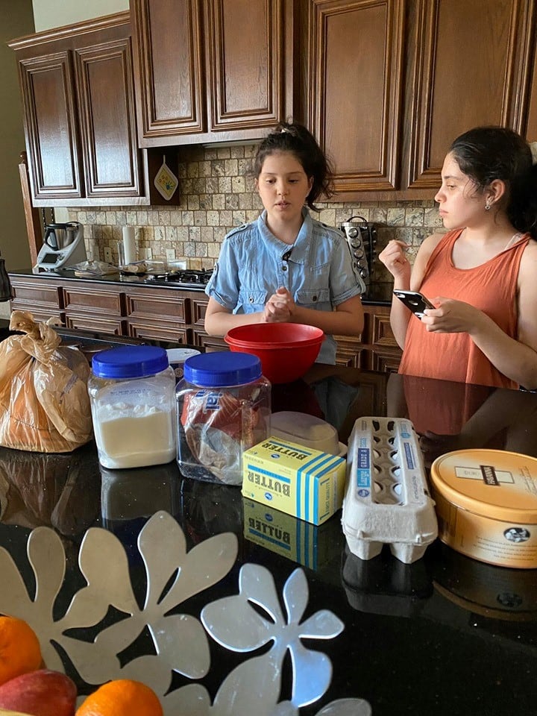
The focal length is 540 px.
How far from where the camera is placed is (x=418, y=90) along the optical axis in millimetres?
2438

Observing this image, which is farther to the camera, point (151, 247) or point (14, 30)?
point (14, 30)

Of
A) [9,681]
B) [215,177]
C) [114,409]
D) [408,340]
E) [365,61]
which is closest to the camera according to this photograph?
[9,681]

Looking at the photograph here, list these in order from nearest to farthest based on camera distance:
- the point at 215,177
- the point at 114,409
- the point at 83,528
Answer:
the point at 83,528 → the point at 114,409 → the point at 215,177

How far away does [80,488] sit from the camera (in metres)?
0.78

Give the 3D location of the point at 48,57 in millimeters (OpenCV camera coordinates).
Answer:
(-1442, -1971, 3547)

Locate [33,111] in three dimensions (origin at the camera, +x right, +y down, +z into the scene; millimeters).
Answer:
(-1642, -1720, 3770)

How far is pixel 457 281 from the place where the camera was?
4.57ft

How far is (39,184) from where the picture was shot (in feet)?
12.9

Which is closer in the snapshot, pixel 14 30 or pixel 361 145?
pixel 361 145

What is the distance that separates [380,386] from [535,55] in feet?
6.09

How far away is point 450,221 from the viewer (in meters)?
1.31

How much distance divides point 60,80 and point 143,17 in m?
0.84

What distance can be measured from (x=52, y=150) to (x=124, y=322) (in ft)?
4.63

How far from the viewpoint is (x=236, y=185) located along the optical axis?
3.46m

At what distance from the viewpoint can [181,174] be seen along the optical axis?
12.0 feet

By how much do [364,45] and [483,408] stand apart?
2148mm

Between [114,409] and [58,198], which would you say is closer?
[114,409]

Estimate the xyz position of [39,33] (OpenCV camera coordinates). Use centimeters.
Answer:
(-149, -211, 352)

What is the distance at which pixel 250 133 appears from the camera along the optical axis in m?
2.88

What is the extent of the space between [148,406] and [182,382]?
6 centimetres

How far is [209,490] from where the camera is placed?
0.77 metres

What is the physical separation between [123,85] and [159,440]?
3149mm
